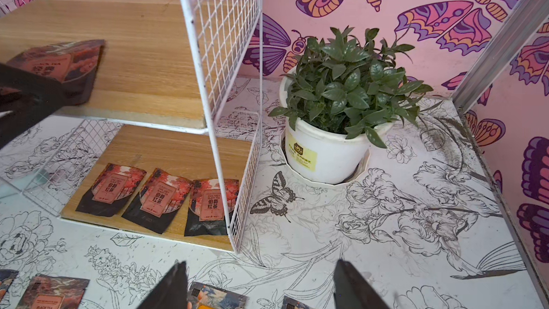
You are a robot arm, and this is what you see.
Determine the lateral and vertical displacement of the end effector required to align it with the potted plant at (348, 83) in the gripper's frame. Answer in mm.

Right by 95 millimeters / up by 28 millimeters

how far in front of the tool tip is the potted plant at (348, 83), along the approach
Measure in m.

About 0.197 meters

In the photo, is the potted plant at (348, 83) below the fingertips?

No

